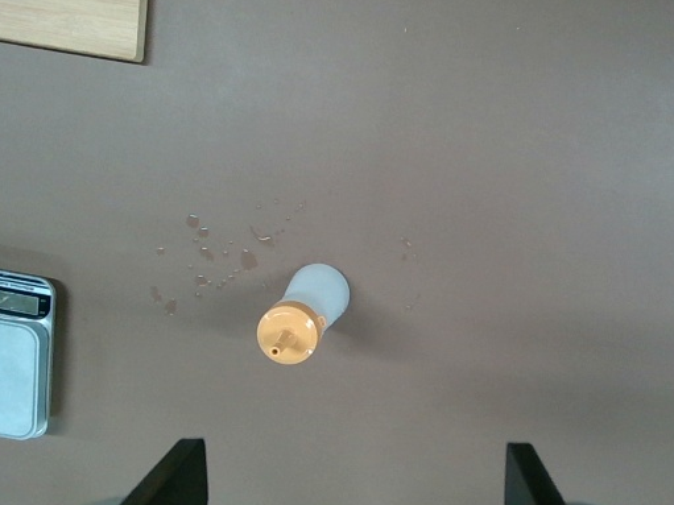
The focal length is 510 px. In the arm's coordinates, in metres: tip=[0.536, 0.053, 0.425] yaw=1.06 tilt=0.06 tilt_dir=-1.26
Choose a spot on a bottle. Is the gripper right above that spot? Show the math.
Bottle: at (298, 322)
Spot straight below the gripper: (396, 259)
Offset right in the picture ≈ -0.079 m
Offset up in the picture ≈ -0.029 m
Picture right, in the arm's axes = (cos(yaw), sin(yaw)) = (cos(1.06), sin(1.06)) = (0.489, 0.872)
Picture up, in the arm's axes = (-sin(yaw), cos(yaw)) = (-0.872, 0.489)
Move = offset right × picture right + offset up × picture up = -0.079 × (0.489, 0.872) + (-0.029) × (-0.872, 0.489) = (-0.013, -0.083) m
Goal = tip + move = (0.536, 0.053) + (-0.013, -0.083) = (0.523, -0.030) m
Length of the move = √((-0.013)² + (-0.083)²) = 0.084 m
Lined up (within 0.02 m)? 0.084 ≥ 0.02, so no
